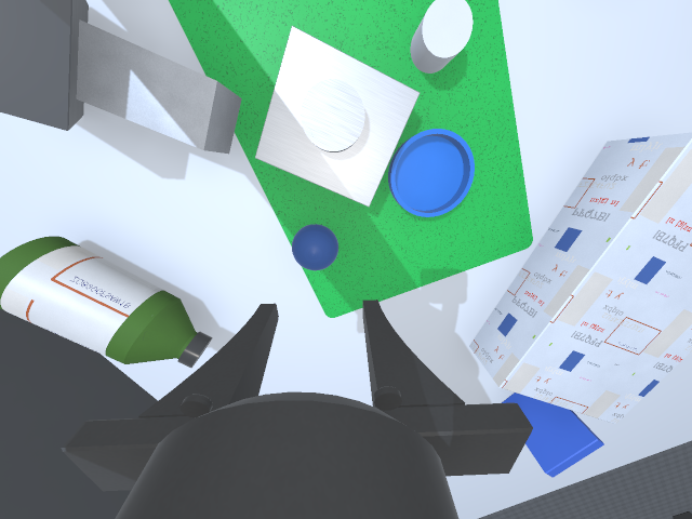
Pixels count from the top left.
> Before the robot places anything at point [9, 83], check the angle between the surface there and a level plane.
38 degrees
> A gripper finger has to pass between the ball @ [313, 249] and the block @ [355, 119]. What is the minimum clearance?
30 mm
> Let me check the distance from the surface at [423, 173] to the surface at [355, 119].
79 mm
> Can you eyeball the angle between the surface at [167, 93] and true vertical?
90 degrees
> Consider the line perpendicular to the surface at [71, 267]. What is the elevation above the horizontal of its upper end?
19 degrees
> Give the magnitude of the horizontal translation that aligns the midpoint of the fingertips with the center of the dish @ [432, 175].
95 mm
